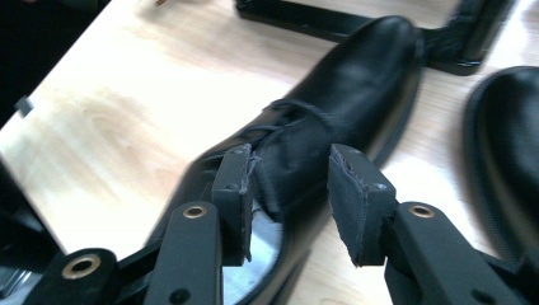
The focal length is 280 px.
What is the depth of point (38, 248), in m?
0.425
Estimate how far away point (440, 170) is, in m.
0.204
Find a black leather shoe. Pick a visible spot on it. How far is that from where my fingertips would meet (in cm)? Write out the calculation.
Where the fingertips would meet: at (290, 173), depth ≈ 11.2 cm
Black leather shoe: at (502, 111), depth ≈ 16.6 cm
Ahead = object depth - fingertip depth = 16.6 - 11.2 = 5.4 cm
Right of the fingertips ≈ 13.3 cm
Down from the fingertips ≈ -3.4 cm
Total distance = √(ahead² + right² + down²) = √(5.4² + 13.3² + (-3.4)²) = 14.8 cm
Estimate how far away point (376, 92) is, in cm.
17.8
